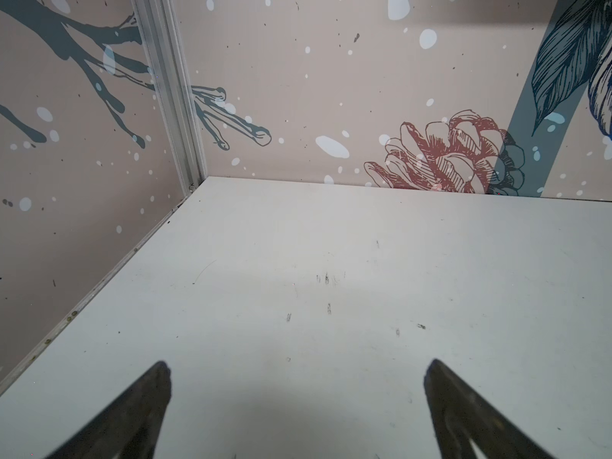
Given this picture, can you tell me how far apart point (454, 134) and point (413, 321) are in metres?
0.333

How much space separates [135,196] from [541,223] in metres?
0.591

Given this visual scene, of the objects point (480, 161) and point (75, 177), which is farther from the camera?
point (480, 161)

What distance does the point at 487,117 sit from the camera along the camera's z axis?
0.421 metres

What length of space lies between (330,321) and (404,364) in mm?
68

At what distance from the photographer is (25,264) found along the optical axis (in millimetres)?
251

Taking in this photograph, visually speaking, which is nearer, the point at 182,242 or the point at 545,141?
the point at 182,242

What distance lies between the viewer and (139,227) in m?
0.399

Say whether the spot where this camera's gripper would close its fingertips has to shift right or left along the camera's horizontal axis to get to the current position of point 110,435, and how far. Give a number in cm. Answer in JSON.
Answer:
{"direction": "left", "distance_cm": 4.6}

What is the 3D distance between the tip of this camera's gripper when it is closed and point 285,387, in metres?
0.121

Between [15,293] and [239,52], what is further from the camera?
[239,52]

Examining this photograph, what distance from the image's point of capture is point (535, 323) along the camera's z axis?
24.8 cm

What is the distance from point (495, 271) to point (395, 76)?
0.296m

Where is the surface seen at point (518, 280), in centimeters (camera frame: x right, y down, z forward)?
(22.8, 5.2, 28.8)

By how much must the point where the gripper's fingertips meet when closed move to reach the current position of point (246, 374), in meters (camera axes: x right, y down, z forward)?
(-0.043, 0.058, 0.109)

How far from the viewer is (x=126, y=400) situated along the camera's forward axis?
0.073 m

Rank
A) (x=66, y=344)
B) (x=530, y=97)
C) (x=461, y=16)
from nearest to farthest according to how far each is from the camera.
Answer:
(x=66, y=344) < (x=461, y=16) < (x=530, y=97)

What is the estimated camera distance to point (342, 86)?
41.8cm

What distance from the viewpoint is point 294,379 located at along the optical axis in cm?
20.3

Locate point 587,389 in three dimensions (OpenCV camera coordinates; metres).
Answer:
(0.209, 0.111, 0.204)

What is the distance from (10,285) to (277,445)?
28.9 centimetres

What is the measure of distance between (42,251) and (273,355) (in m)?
0.270

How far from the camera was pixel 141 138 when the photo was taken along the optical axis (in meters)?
0.386

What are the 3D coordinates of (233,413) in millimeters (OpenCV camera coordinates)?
(-52, 122, 183)

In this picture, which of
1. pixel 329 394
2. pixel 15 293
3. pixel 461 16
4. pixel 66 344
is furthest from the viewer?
pixel 461 16

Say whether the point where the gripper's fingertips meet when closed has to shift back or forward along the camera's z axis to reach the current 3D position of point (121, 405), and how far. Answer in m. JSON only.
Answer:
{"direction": "back", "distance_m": 0.024}

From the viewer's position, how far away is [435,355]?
0.221m
